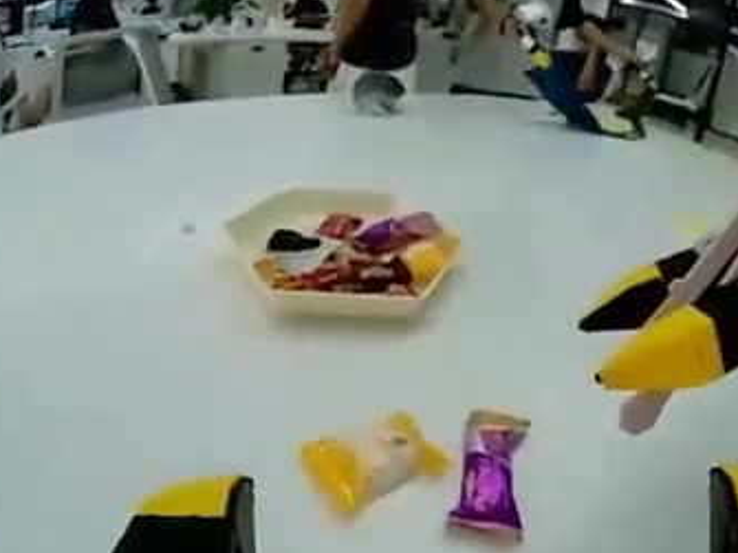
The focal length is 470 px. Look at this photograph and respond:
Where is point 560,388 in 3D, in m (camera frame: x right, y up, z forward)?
(0.135, -0.083, 0.309)

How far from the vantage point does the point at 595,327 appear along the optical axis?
0.677 ft

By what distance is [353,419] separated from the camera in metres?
0.279

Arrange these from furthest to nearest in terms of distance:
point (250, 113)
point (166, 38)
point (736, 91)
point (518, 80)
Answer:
point (736, 91) > point (166, 38) > point (518, 80) > point (250, 113)

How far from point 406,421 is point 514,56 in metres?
1.449

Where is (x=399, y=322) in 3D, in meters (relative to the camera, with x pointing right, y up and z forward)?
(0.024, -0.036, 0.364)

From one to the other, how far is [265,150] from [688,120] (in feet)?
6.456

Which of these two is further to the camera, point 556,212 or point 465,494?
point 556,212

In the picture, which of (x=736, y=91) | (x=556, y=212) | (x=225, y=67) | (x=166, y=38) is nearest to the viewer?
(x=556, y=212)

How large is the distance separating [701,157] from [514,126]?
776 mm

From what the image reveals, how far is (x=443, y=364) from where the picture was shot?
327mm

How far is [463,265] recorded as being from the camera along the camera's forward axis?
1.479 ft

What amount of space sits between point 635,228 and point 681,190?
36.4cm

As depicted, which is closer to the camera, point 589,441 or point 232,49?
point 589,441

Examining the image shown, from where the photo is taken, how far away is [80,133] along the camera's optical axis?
714 mm

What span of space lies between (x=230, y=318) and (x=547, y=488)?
253 mm

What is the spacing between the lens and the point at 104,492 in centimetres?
21.0

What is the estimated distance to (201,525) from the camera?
80 millimetres

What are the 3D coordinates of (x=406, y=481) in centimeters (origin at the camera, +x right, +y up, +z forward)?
(1.6, -11.3, 24.1)

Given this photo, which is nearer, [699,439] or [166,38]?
[699,439]

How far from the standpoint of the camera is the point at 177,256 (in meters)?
0.414

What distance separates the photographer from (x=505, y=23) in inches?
51.44

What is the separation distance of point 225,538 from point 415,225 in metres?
0.382
